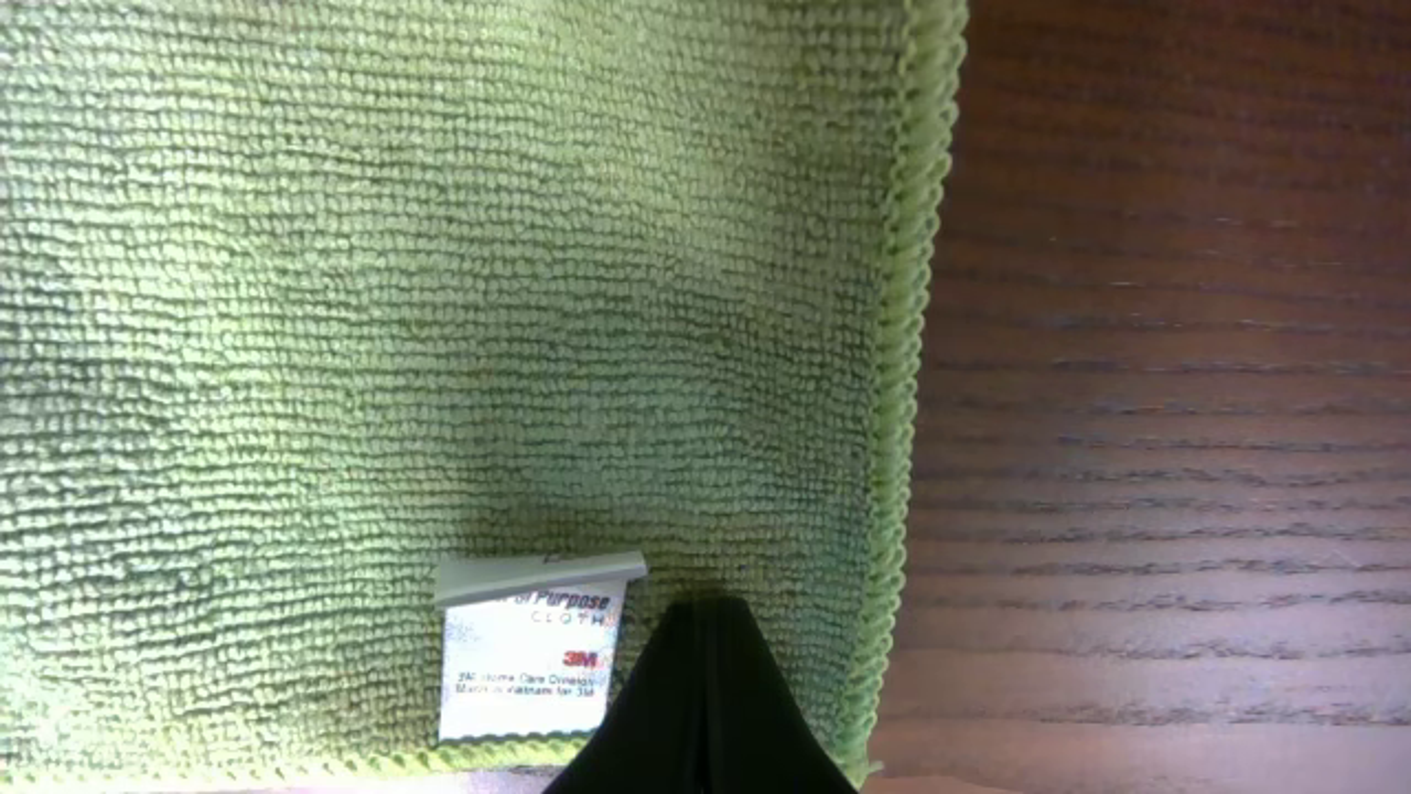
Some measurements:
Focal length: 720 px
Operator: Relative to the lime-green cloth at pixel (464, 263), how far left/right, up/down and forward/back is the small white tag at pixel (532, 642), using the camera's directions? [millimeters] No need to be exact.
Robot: 5 millimetres to the right, 45 millimetres down, 10 millimetres forward
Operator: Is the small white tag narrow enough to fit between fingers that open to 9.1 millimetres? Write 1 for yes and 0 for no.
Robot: 0
